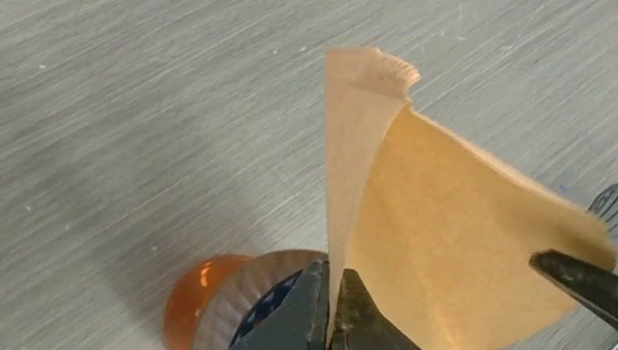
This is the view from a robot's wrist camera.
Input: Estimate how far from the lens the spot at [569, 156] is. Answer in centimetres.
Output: ~51 cm.
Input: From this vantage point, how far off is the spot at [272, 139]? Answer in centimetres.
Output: ~41 cm.
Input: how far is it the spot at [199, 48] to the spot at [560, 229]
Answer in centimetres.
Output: ~30 cm.
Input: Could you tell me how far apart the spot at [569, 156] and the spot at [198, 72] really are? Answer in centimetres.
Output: ~34 cm.
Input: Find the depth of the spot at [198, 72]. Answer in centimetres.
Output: ~40 cm.
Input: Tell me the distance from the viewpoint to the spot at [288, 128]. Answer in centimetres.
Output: ~42 cm.
